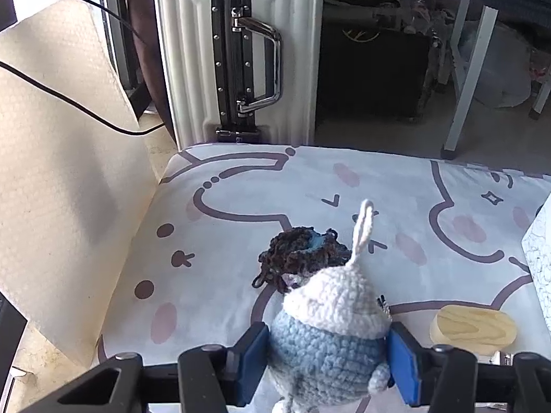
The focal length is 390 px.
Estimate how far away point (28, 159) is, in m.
0.272
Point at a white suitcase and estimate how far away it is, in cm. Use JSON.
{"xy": [240, 16], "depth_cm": 42.7}
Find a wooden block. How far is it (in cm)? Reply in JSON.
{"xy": [475, 327], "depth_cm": 36.4}
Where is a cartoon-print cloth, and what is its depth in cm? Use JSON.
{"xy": [245, 194], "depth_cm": 49.4}
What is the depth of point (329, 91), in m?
0.880
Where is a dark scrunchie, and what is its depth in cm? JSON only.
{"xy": [303, 252], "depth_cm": 36.4}
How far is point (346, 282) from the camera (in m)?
0.141
